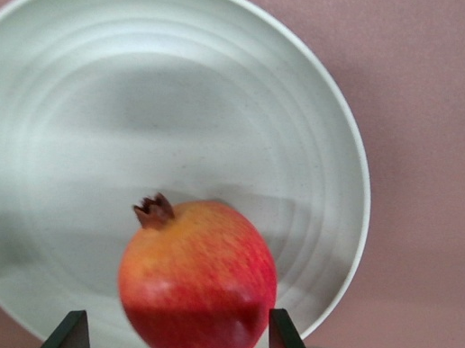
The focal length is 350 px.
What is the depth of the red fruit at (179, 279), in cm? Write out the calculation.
Real span ≈ 7.4 cm
Edges: (120, 265), (274, 303)
Span in pixels = √((274 − 120)² + (303 − 265)²) = 159 px
Depth = focal length × real span ÷ span in pixels = 350 × 7.4 ÷ 159 = 16.3 cm
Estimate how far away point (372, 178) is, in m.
0.185
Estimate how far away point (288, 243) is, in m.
0.198
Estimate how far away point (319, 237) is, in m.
0.191
